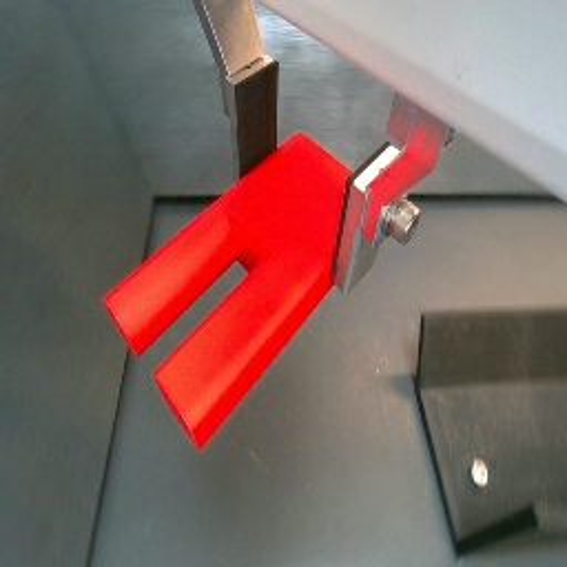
<question>If you measured straight from the point at (136, 71) to the point at (304, 49) with a ruler, what would you get? Report lengths in cm. Answer in JSON.</question>
<answer>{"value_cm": 14.9}</answer>
<question>Need depth of the point at (213, 91) from the camera. Report lengths in cm. Answer in JSON.</question>
<answer>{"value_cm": 30.6}</answer>
<question>how far away is the point at (304, 49) from the camera in this shot
Report lengths in cm. Answer in JSON.</question>
<answer>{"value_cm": 30.9}</answer>
